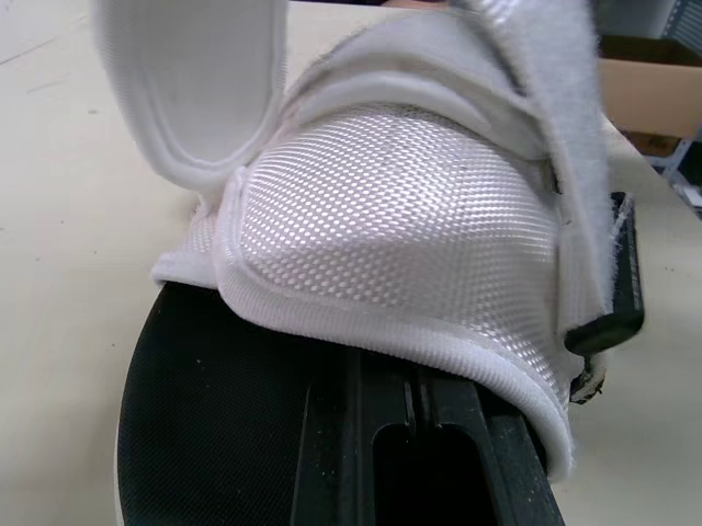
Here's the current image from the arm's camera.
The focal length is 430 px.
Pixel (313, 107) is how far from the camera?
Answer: 8.7 cm
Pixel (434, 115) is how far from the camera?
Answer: 7.9 cm
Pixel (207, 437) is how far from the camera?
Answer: 8.2 cm
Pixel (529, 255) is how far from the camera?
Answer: 7.2 cm
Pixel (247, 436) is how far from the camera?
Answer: 8.0 cm
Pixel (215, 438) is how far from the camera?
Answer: 8.1 cm
